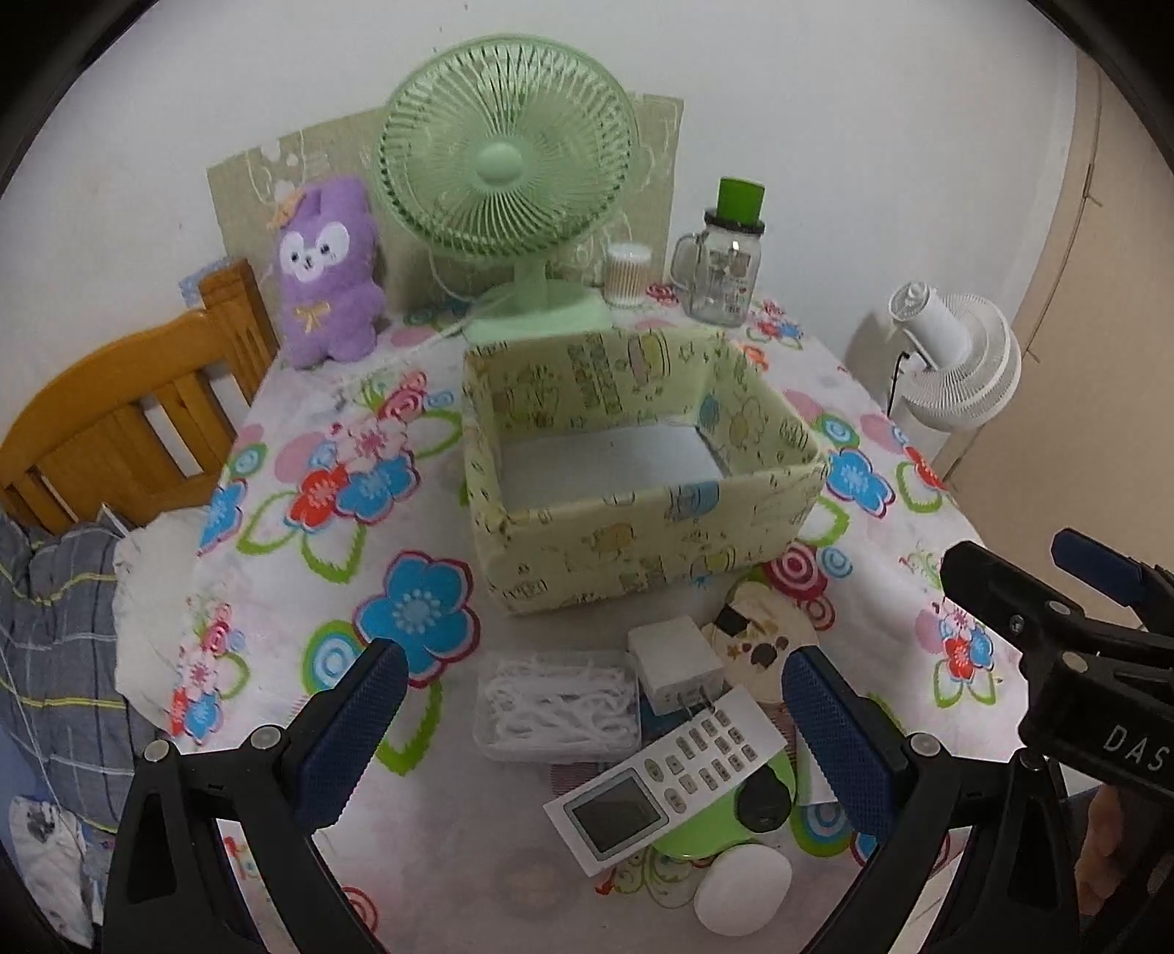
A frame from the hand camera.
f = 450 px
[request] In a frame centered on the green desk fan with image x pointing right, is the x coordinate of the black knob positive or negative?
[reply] positive
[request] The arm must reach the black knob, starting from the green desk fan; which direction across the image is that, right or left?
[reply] right
